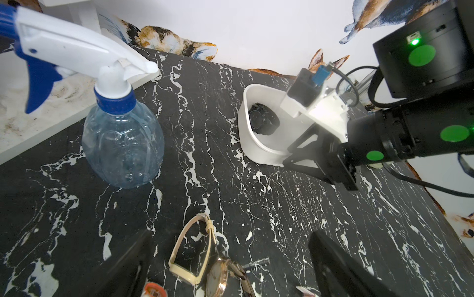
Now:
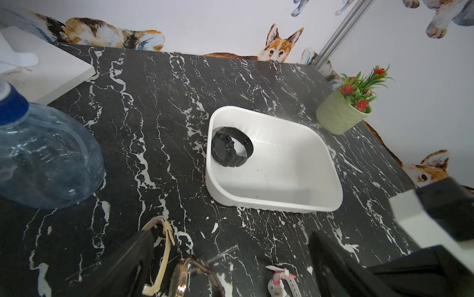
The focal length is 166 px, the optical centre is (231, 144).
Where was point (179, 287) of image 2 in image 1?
[220, 284]
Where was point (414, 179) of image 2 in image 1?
[459, 232]
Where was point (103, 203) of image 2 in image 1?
[157, 191]
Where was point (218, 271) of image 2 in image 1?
[249, 279]
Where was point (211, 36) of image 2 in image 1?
[259, 53]
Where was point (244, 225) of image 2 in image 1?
[275, 240]
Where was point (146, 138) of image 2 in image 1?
[195, 139]
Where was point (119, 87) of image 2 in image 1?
[176, 90]
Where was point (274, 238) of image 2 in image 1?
[304, 260]
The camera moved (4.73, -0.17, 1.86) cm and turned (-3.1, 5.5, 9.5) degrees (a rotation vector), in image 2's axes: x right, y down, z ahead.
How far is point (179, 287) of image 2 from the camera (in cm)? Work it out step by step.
In image 1: (220, 284)
Lens distortion: small, but non-square pixels can throw off triangulation
Depth by eye ≈ 17.2 cm
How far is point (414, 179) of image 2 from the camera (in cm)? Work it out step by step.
In image 1: (459, 232)
Lens distortion: small, but non-square pixels can throw off triangulation
Depth by eye ≈ 53.3 cm
